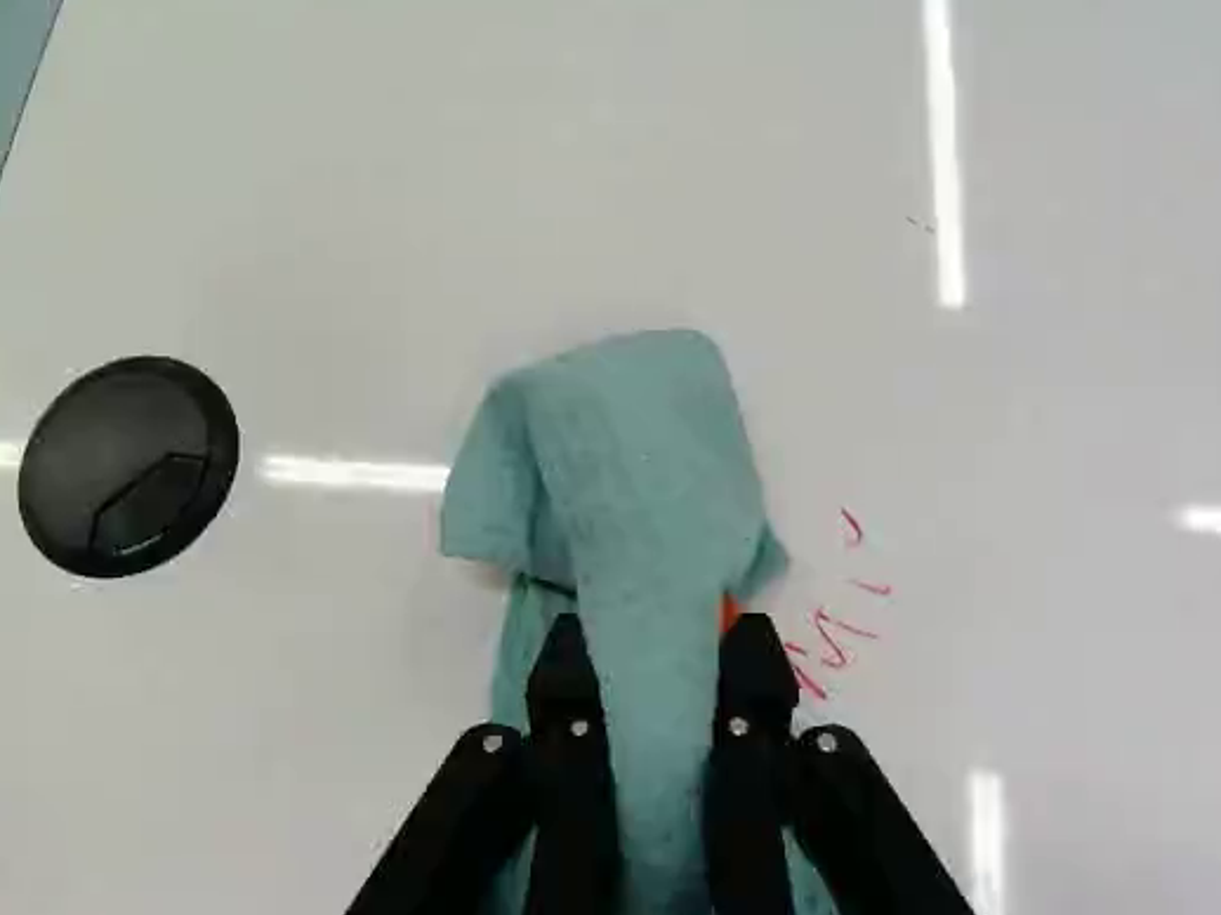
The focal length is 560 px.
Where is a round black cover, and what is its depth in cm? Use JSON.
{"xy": [128, 468], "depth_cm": 19.5}
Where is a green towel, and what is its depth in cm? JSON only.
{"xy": [644, 503], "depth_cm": 16.6}
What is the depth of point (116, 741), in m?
0.176
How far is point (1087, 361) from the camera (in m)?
0.223
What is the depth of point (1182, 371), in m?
0.224
